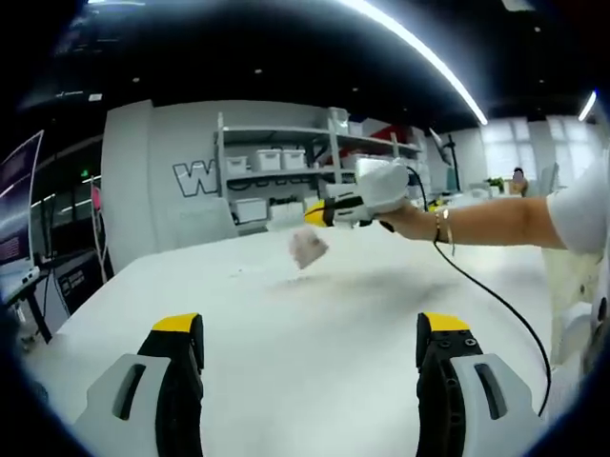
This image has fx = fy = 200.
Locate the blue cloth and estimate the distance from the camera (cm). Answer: I can't tell, because I don't see any blue cloth.
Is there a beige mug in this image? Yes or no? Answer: no
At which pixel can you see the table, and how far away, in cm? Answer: (314, 324), 25.6 cm
